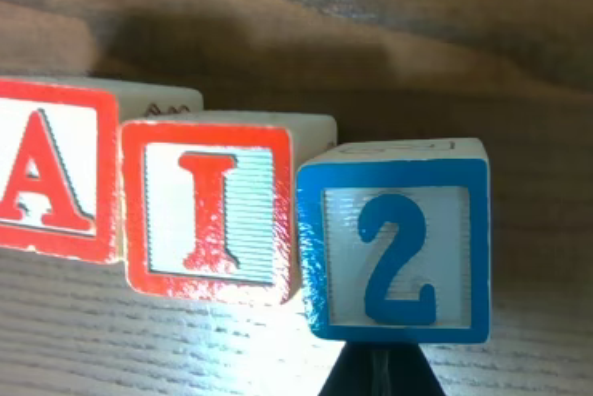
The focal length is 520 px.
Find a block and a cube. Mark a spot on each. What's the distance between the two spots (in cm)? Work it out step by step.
Block: pixel (390, 194), depth ≈ 7.7 cm
Cube: pixel (212, 162), depth ≈ 8.4 cm
Difference across the image ≈ 2.9 cm
Depth difference = 8.4 - 7.7 = 0.7 cm
Straight-line distance = sqrt(difference across the image^2 + depth difference^2) = sqrt(2.9^2 + 0.7^2) = 3.0 cm
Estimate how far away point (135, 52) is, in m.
0.115
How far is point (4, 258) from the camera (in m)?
0.129
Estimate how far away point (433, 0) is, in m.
0.103
